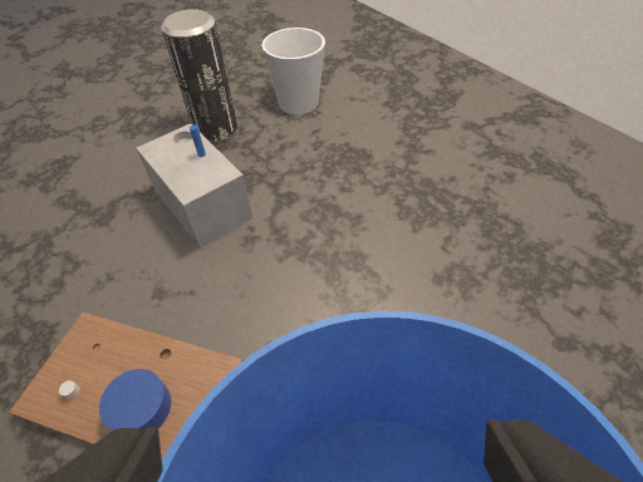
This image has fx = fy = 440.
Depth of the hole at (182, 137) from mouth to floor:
9 mm
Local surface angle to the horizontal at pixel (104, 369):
0°
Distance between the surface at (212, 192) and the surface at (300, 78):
200 mm
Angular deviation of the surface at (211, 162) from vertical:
90°
